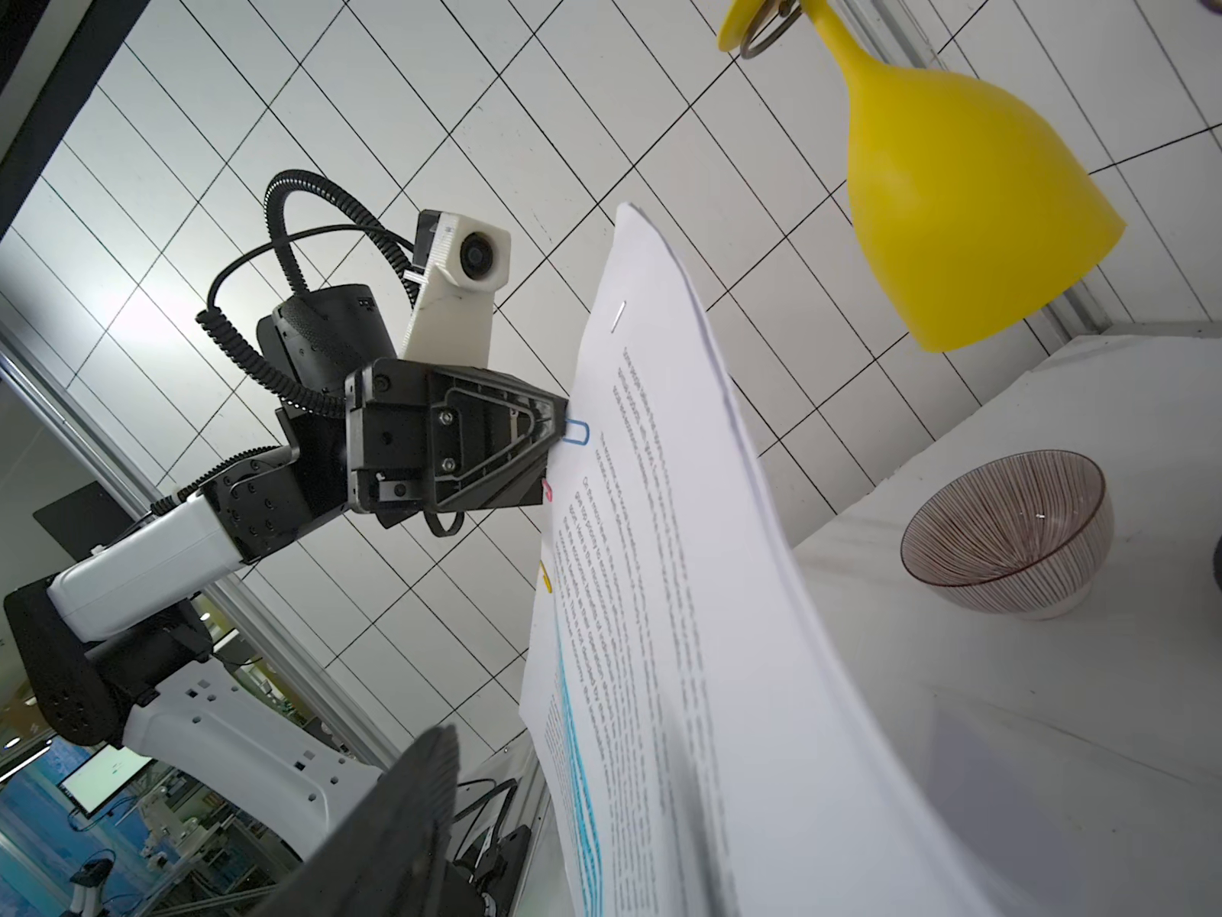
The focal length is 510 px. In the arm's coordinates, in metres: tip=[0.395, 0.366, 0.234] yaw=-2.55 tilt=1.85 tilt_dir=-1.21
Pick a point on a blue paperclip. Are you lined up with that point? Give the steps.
Blue paperclip: pixel (579, 434)
Where the gripper would land if lowered straight down: (683, 820)
Offset right in the image ~ 0.015 m, after correcting for the viewing angle (in raw pixels, the point is left of the landing spot)
Offset up in the image ~ 0.113 m
Image right, in the arm's axes = (cos(yaw), sin(yaw)) = (cos(-2.55), sin(-2.55)) = (-0.830, -0.558)
Image up, in the arm's axes = (-sin(yaw), cos(yaw)) = (0.558, -0.830)
Move = offset right * image right + offset up * image up = 0.015 * (-0.830, -0.558) + 0.113 * (0.558, -0.830) = (0.051, -0.102) m
Target = tip + move = (0.395, 0.366) + (0.051, -0.102) = (0.446, 0.264) m
Distance to move = sqrt(0.051**2 + (-0.102)**2) = 0.114 m
Lined up (within 0.02 m)? 0.114 >= 0.02, so no
